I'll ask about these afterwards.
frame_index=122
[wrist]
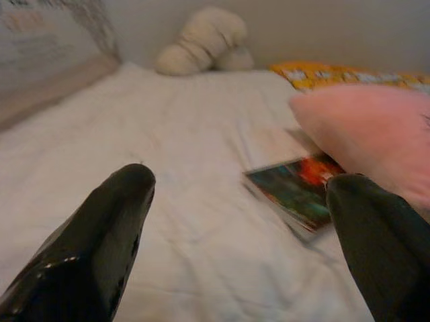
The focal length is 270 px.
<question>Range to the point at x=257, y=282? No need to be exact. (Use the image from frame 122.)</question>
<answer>306 mm</answer>
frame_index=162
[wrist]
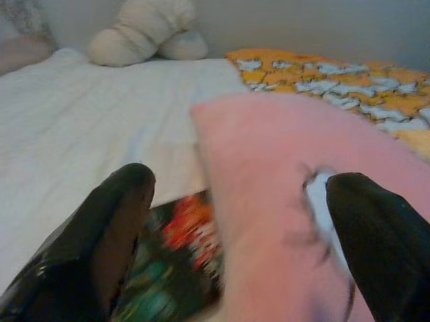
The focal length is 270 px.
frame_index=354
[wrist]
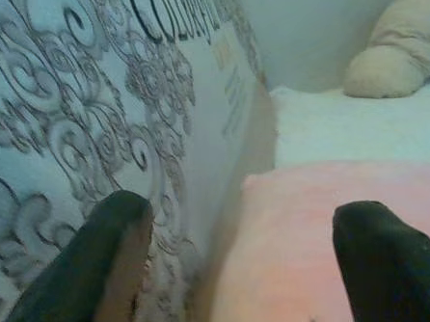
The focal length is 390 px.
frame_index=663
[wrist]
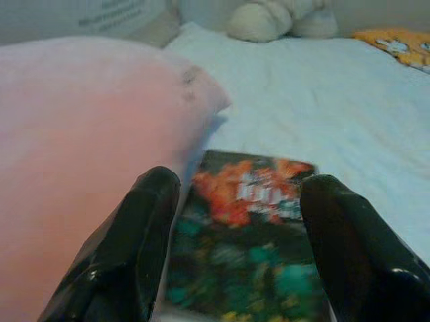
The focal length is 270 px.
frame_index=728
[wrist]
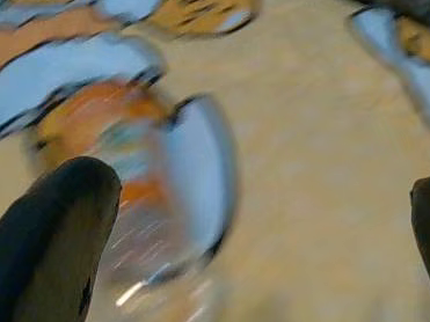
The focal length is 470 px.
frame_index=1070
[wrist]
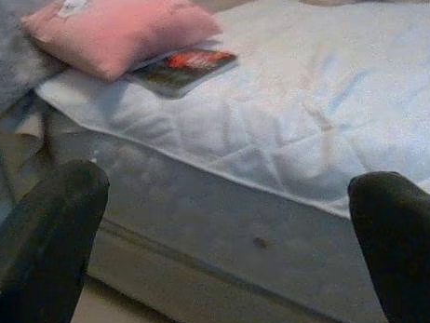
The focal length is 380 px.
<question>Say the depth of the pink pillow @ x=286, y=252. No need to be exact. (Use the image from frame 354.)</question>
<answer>223 mm</answer>
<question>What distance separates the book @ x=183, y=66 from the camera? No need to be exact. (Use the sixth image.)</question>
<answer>793 mm</answer>
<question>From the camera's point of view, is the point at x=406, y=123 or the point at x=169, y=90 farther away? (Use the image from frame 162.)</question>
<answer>The point at x=169, y=90</answer>
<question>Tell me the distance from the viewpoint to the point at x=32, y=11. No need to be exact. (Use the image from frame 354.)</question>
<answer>175 mm</answer>
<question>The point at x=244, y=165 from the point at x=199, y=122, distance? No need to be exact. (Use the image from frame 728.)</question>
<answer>46 mm</answer>
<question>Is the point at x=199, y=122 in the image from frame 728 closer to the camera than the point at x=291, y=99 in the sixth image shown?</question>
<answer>Yes</answer>
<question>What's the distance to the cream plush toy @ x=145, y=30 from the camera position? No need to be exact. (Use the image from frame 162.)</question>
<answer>1027 mm</answer>
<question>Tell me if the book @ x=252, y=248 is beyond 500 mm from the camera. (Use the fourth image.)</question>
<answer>No</answer>
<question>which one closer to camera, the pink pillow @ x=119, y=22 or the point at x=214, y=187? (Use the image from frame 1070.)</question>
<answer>The point at x=214, y=187</answer>
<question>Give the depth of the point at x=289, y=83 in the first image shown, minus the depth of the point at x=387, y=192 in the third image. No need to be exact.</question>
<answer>800 mm</answer>
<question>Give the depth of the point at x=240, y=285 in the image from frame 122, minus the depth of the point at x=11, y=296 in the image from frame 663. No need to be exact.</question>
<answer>169 mm</answer>
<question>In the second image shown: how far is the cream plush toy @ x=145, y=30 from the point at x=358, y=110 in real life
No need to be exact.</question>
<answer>799 mm</answer>
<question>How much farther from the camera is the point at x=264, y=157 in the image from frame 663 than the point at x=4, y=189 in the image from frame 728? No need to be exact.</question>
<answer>93 mm</answer>
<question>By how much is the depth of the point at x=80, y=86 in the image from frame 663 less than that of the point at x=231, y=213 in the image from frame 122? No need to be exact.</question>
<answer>145 mm</answer>
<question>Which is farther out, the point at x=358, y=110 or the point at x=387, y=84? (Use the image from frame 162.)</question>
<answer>The point at x=387, y=84</answer>
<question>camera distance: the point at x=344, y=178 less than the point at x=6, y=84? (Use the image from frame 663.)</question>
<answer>No</answer>
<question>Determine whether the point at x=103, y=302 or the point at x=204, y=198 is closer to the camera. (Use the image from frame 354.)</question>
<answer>The point at x=103, y=302</answer>
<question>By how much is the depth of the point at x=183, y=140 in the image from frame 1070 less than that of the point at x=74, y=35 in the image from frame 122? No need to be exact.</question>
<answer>319 mm</answer>
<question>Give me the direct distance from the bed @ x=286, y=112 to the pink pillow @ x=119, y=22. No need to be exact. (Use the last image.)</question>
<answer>391 mm</answer>
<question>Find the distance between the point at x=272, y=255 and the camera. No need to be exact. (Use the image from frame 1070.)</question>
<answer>644 mm</answer>
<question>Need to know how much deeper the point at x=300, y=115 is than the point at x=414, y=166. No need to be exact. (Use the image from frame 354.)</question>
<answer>623 mm</answer>
